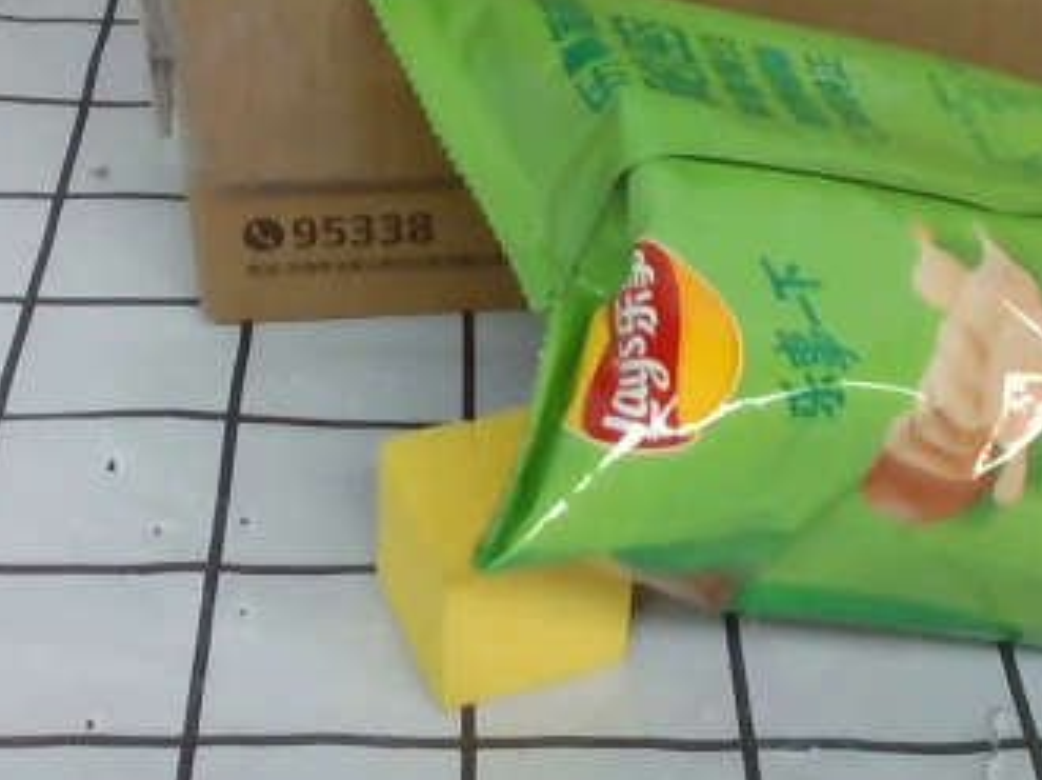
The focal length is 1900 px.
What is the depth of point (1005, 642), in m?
0.350
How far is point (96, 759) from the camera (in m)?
0.331
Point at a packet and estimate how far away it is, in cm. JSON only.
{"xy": [926, 342], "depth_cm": 29.3}
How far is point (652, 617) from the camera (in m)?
0.356
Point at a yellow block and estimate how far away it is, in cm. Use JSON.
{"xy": [491, 633], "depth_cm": 32.8}
